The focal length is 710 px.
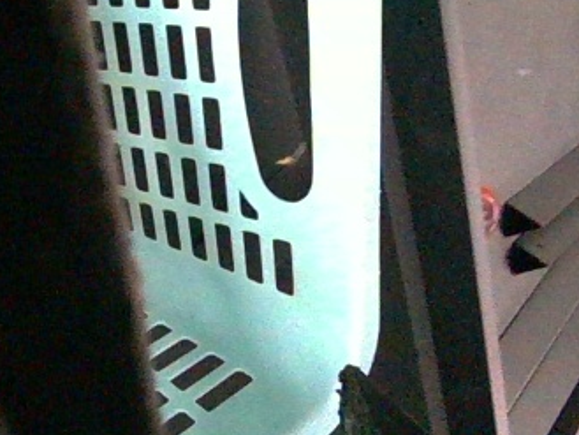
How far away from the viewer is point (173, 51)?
0.987ft

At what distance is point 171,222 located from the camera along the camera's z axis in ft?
1.096

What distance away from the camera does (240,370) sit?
31.5 centimetres

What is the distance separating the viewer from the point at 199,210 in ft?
1.049

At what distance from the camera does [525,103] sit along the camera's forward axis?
887mm

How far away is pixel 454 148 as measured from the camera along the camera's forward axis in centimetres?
61.7

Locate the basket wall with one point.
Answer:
[234, 43]

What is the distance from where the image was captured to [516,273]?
3.113ft

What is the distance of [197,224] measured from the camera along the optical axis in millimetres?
323

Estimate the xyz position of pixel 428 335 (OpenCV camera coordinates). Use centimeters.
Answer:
(14.0, 12.0, 73.5)
